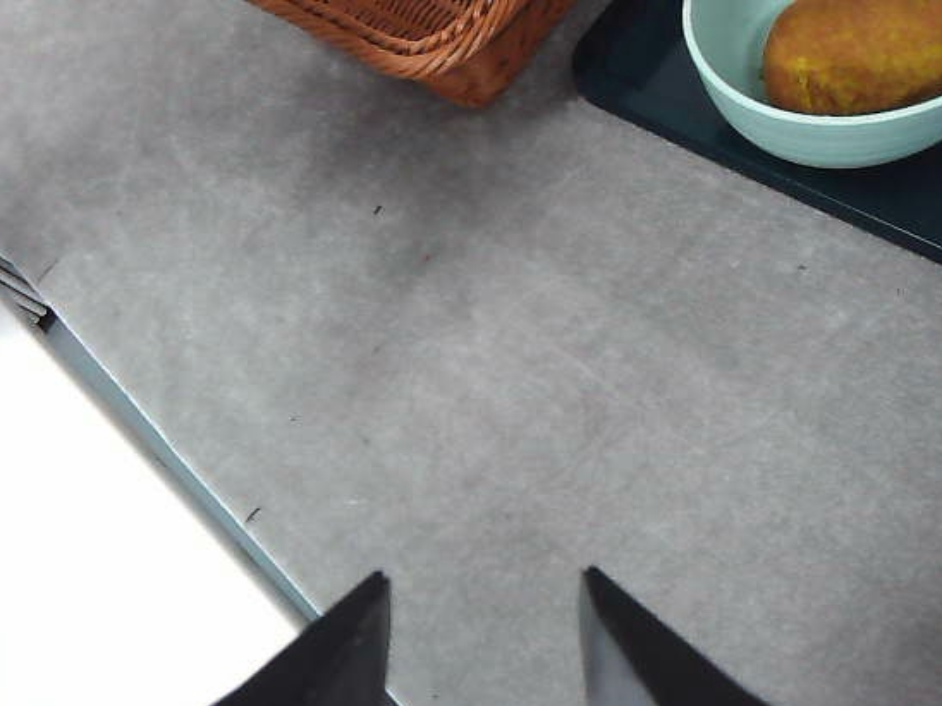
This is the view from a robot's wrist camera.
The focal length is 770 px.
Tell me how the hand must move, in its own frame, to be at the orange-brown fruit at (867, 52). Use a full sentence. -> Using the gripper's own axes, the move from the fingertips to the orange-brown fruit at (867, 52) is 133 millimeters right, 90 millimeters up and 191 millimeters forward.
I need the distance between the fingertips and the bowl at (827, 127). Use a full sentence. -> Measured at the fingertips, my distance to the bowl at (827, 127) is 208 millimeters.
